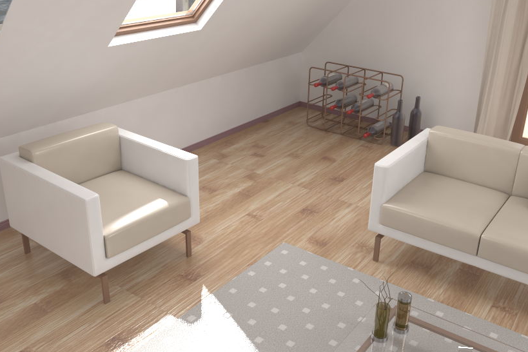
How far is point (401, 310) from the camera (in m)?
2.55
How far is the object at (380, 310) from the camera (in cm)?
249.7
